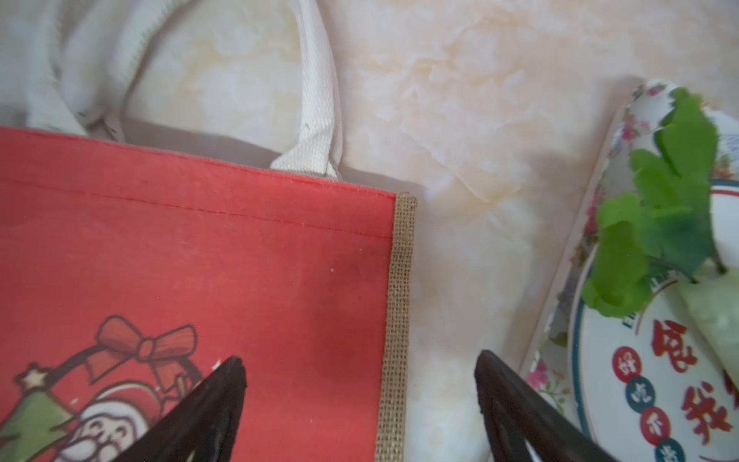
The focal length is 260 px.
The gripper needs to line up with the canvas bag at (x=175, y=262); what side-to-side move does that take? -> Left: 90 mm.
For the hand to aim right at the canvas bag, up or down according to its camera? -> Up.
